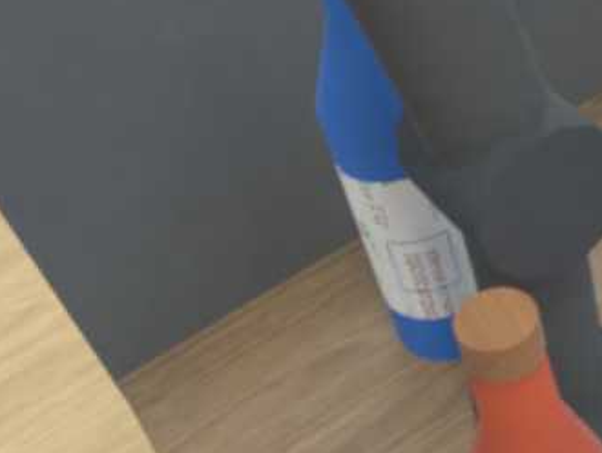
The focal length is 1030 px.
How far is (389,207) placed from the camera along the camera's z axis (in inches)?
22.69

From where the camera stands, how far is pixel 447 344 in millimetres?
644

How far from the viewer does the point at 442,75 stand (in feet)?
1.328

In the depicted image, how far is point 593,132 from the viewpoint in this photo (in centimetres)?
42.8

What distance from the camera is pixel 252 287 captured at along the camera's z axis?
938 millimetres

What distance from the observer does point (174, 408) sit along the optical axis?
0.701 meters
